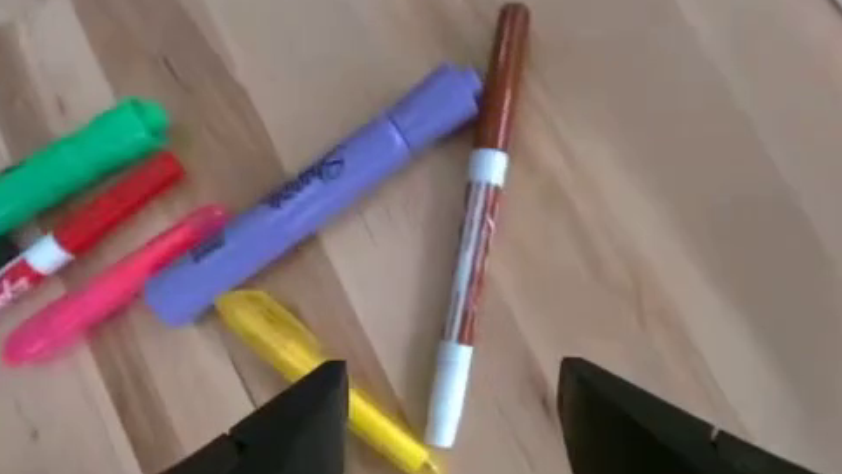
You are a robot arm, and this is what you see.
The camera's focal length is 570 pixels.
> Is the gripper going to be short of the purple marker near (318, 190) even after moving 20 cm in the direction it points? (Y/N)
N
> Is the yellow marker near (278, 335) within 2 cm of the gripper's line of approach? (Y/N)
N
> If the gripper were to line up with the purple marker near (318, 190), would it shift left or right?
Left, as far as I can tell.
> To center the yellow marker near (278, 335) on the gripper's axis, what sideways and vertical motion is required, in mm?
Move 50 mm left and 21 mm down.
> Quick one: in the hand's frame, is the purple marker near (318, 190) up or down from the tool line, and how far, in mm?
Move 23 mm up.
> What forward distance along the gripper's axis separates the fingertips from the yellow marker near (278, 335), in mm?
64 mm in the pointing direction.
